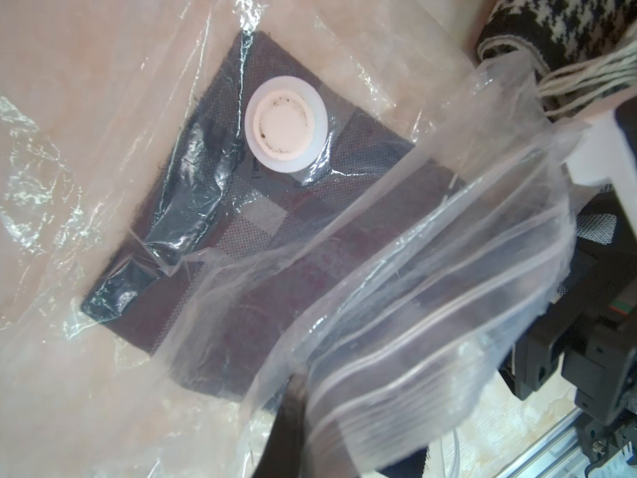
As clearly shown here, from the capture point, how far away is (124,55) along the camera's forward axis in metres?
0.173

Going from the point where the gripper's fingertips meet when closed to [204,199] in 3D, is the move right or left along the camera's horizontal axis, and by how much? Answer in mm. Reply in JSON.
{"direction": "left", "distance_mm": 82}

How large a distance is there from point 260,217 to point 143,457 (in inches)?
8.03

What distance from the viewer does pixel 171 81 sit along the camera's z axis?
18.2 cm

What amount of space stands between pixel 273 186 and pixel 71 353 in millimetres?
187

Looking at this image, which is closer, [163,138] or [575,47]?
[163,138]

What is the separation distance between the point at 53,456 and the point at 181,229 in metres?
0.187

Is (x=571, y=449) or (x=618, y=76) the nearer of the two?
(x=618, y=76)

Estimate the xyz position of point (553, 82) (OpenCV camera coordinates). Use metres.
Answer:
(0.174, -0.109, 0.204)

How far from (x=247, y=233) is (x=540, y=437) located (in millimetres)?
408

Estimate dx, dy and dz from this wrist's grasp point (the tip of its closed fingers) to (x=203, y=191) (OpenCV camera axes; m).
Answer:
(-0.082, -0.082, 0.099)

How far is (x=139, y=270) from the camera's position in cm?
19.2

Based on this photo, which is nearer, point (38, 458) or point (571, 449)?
point (38, 458)

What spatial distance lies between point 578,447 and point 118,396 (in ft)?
1.693

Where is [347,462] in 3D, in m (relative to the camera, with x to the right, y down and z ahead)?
(0.006, 0.047, 0.061)

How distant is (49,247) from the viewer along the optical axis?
17.7cm

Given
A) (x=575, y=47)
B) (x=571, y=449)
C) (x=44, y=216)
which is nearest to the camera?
(x=44, y=216)

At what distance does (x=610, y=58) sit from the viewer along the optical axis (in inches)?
6.93

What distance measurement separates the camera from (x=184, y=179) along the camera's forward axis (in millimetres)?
191

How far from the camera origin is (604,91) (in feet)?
0.622

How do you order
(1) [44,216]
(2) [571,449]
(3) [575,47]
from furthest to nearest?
(2) [571,449], (3) [575,47], (1) [44,216]

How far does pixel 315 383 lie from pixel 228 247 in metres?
0.142

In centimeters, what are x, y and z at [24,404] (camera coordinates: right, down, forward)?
(-21.2, 11.2, 18.5)

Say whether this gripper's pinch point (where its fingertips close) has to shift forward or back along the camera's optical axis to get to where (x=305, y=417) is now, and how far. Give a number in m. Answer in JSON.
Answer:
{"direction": "back", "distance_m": 0.023}

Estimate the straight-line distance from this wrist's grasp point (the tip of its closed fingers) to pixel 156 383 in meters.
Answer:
0.175

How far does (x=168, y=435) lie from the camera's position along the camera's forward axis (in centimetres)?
21.4

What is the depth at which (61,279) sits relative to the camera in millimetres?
181
